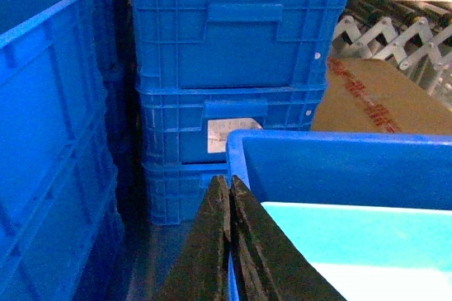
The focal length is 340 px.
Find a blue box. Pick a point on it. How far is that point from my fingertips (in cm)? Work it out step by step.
Where the fingertips would meet: at (226, 192), depth ~ 10.0 cm
Blue box: at (203, 36), depth ~ 48.2 cm
Forward = object depth - fingertip depth = 48.2 - 10.0 = 38.2 cm
Right of the fingertips ~ -0.1 cm
Down from the fingertips ~ -13.7 cm
Total distance = sqrt(forward**2 + right**2 + down**2) = sqrt(38.2**2 + (-0.1)**2 + (-13.7)**2) = 40.6 cm
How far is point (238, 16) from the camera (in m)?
0.464
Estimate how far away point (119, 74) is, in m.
0.552
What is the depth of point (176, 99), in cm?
52.6
